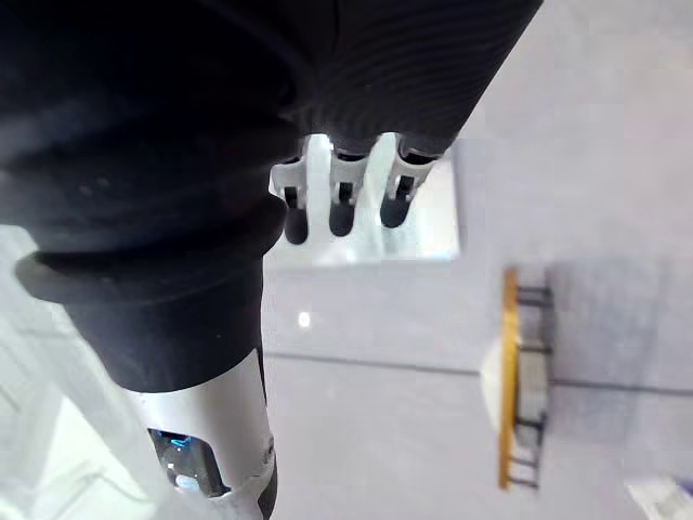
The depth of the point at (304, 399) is 80.2 centimeters.
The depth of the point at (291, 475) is 83.8 centimeters.
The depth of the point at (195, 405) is 7.5 centimeters.
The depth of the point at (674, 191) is 33.8 centimeters.
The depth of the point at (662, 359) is 41.1 centimeters.
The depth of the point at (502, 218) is 42.4 centimeters.
